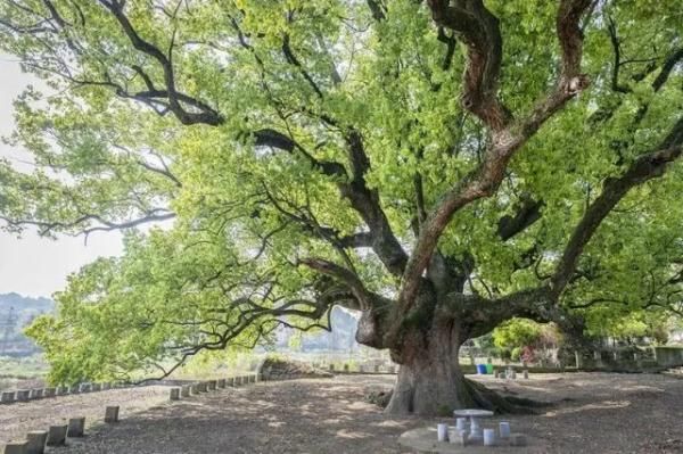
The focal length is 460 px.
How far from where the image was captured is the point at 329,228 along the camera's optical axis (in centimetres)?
1273

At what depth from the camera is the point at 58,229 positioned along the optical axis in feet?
46.5

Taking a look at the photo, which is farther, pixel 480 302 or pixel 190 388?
pixel 190 388

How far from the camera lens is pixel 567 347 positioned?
26.5 m

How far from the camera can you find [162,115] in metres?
11.5

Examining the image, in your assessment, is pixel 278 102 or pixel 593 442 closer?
pixel 593 442

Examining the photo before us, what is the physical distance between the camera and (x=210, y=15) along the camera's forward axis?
1016cm

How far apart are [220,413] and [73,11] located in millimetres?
9858

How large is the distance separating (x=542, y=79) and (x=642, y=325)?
2365 cm

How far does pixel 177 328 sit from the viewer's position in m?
10.5

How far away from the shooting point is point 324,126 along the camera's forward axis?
1077 centimetres

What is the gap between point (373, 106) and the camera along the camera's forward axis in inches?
354

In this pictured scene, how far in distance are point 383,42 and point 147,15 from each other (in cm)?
481

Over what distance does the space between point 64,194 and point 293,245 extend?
7660 mm

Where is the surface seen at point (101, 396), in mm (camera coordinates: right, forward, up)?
(-8316, 16062, -5887)

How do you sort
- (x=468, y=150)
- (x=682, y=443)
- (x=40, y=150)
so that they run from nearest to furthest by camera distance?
(x=682, y=443) < (x=468, y=150) < (x=40, y=150)

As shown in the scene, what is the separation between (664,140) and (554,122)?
2516 mm

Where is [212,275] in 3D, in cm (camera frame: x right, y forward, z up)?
(-309, 1105, -117)

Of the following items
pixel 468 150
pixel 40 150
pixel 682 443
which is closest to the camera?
pixel 682 443

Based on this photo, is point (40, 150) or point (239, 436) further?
point (40, 150)

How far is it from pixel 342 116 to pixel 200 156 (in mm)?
2987

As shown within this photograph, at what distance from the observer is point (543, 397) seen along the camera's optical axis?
14.3m

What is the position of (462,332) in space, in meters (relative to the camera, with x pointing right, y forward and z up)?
(3.25, 12.41, -2.84)
